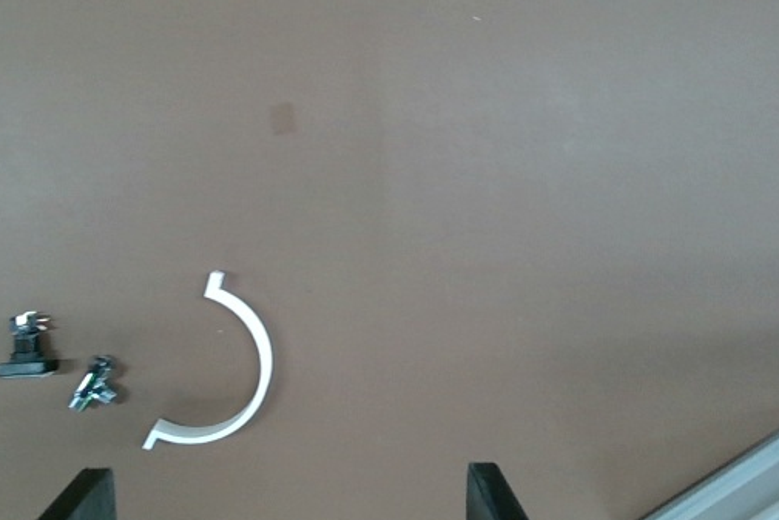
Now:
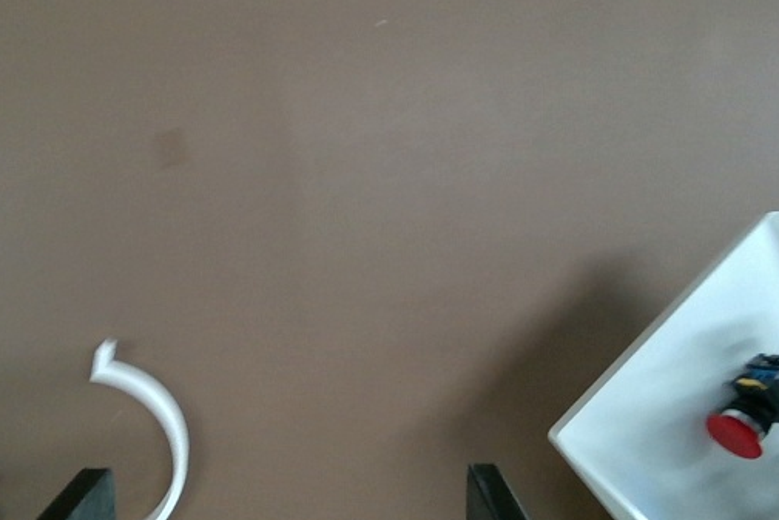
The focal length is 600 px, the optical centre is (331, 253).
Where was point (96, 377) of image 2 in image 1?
[208, 294]
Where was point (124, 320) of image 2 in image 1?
[232, 255]
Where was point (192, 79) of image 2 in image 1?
[304, 61]
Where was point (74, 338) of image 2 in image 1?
[194, 264]
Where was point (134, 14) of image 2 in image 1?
[263, 4]
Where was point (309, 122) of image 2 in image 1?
[401, 103]
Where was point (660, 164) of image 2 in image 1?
[747, 164]
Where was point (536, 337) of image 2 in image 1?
[592, 315]
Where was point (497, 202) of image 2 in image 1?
[568, 188]
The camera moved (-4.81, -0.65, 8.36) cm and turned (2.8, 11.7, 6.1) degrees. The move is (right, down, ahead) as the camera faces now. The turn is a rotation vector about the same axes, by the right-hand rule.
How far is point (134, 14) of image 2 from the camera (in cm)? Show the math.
Match in image 1: (263, 4)
Lens distortion: small
Without the rotation = (263, 4) rotated by (-2.8, -11.7, -6.1) degrees = (111, 42)
Parallax in y = 42 - 14 = 28 px
Pixels from centre = 42 - 253 = -211 px
Depth = (focal length * move down - pixels from centre * move ahead) / parallax = (600 * (-0.65) - (-211) * 8.36) / 28 = (-390 - (-1763.96)) / 28 = 1373.96 / 28 = 49.1 cm
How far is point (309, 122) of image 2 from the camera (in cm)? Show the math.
Match in image 1: (401, 103)
Lens distortion: small
Without the rotation = (401, 103) rotated by (-2.8, -11.7, -6.1) degrees = (264, 134)
Parallax in x = 264 - 309 = -45 px
Pixels from centre = 264 - 331 = -67 px
Depth = (focal length * move right - pixels from centre * move ahead) / parallax = (600 * (-4.81) - (-67) * 8.36) / (-45) = (-2886 - (-560.12)) / (-45) = -2325.88 / (-45) = 51.7 cm
